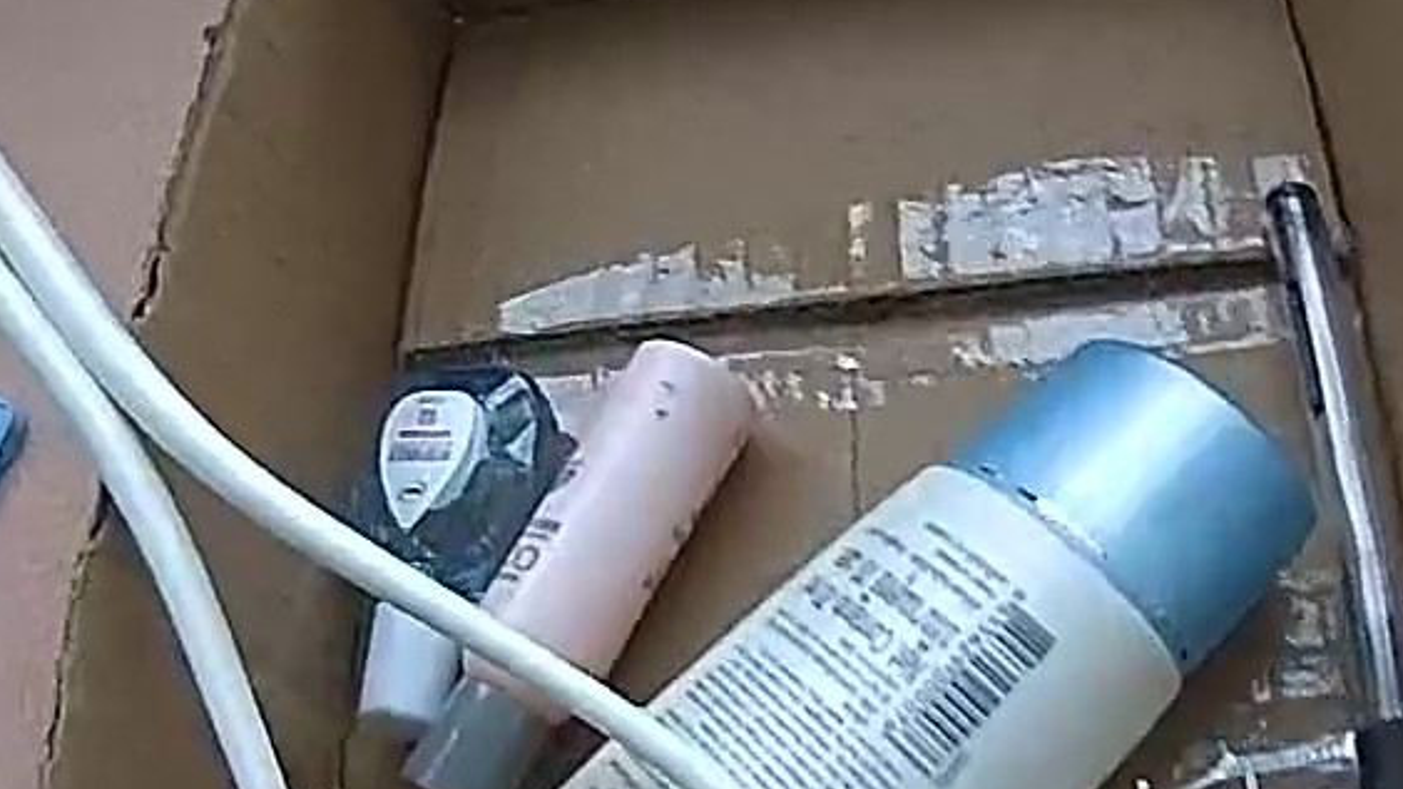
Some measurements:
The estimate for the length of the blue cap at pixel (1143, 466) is 0.038m.
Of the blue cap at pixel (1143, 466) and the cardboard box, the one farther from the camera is the cardboard box.
